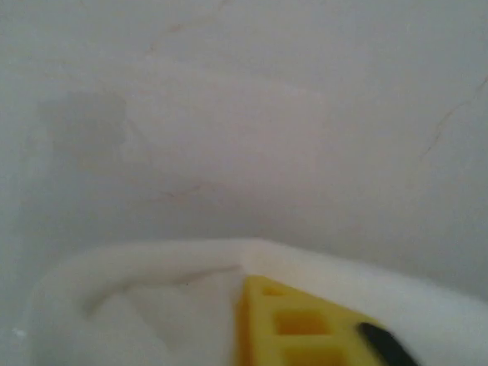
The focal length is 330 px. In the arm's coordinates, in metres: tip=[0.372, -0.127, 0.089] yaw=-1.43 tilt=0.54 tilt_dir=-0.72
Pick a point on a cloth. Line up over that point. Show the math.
Cloth: pixel (175, 326)
Where the gripper would land: (178, 231)
Error right in the picture: about -0.022 m
Error up in the picture: about 0.002 m
Picture right, in the arm's axes = (cos(yaw), sin(yaw)) = (cos(-1.43), sin(-1.43)) = (0.140, -0.990)
Picture up, in the arm's axes = (-sin(yaw), cos(yaw)) = (0.990, 0.140)
Move = error right * picture right + error up * picture up = -0.022 * (0.140, -0.990) + 0.002 * (0.990, 0.140) = (-0.001, 0.022) m
Target = tip + move = (0.372, -0.127) + (-0.001, 0.022) = (0.371, -0.105) m
Distance to move = sqrt((-0.001)^2 + 0.022^2) = 0.022 m
Lined up before the move (within 0.02 m)? 0.022 >= 0.02, so no
